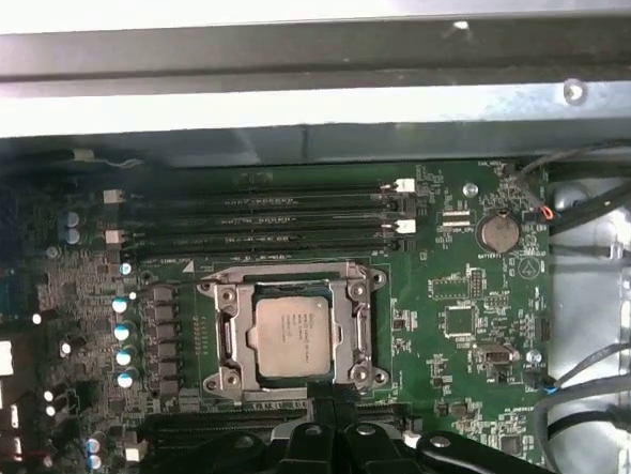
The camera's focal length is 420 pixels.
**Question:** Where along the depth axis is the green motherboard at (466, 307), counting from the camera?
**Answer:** 0.24 m

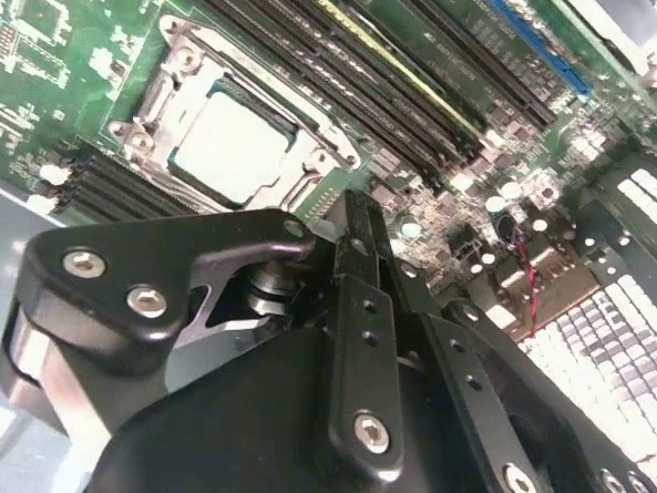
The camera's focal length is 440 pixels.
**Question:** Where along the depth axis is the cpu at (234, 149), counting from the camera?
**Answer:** 0.20 m

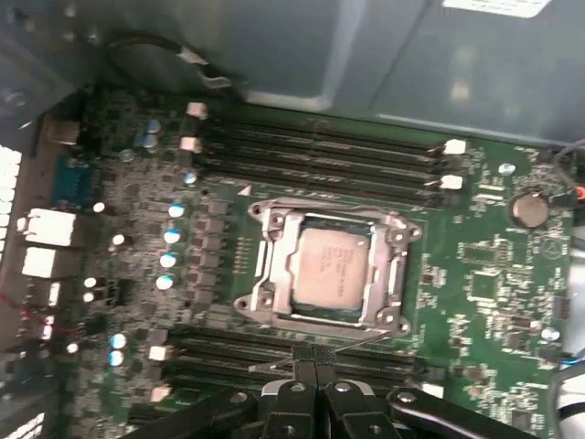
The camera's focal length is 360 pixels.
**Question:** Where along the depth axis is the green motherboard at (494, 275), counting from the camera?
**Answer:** 0.22 m

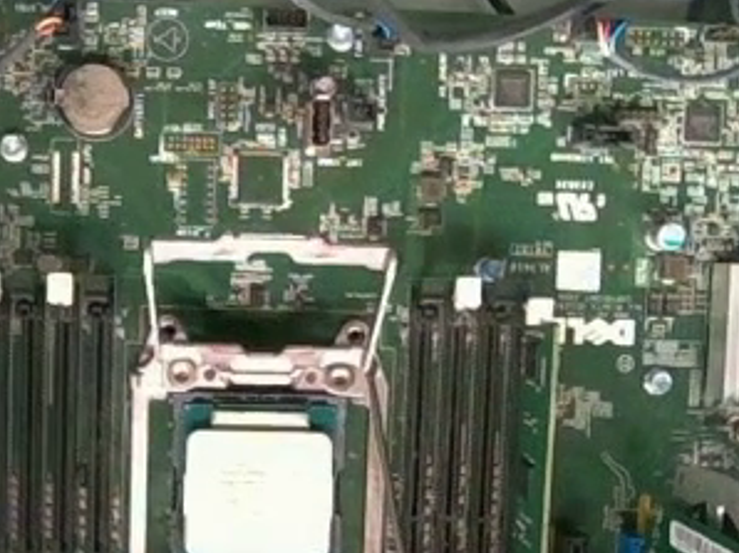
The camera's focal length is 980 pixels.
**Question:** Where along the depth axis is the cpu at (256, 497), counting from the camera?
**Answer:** 0.29 m

